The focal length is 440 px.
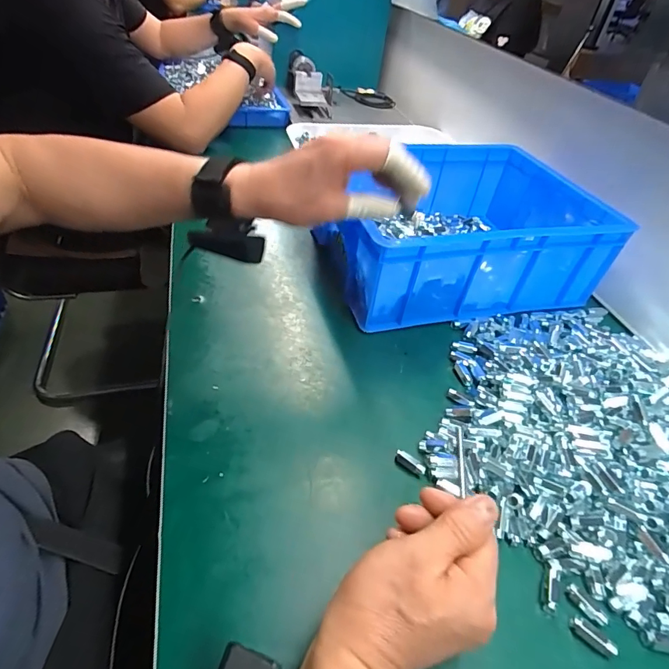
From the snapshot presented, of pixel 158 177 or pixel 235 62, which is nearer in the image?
pixel 158 177

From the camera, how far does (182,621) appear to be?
0.303 m

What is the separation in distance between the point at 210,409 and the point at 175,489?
8.1 cm

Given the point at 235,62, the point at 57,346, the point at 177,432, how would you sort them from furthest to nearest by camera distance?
1. the point at 57,346
2. the point at 235,62
3. the point at 177,432

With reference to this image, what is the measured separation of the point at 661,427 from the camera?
40.4cm

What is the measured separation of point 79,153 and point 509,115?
0.681 metres

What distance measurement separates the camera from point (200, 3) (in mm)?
1871

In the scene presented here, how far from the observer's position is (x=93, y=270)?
3.416ft

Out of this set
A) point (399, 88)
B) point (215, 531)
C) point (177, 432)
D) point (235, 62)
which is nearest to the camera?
point (215, 531)

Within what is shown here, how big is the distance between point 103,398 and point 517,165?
47.40 inches

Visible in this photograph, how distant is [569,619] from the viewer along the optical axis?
1.094ft

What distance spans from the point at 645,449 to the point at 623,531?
3.02 inches

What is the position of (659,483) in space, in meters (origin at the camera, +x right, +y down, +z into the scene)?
(0.264, 0.119, 0.376)

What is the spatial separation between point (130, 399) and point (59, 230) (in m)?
0.513

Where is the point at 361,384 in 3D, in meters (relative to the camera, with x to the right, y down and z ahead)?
(0.027, 0.050, 0.470)

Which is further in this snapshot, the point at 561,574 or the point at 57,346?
the point at 57,346

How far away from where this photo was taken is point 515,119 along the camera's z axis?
729 millimetres

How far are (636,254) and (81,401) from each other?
1.338m

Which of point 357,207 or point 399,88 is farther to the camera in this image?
point 399,88

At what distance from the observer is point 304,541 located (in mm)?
349

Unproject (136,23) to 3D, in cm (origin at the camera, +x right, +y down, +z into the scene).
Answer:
(-50.3, -79.0, 103.1)

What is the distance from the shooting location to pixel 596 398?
1.417ft

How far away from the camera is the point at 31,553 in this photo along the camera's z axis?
0.390 m
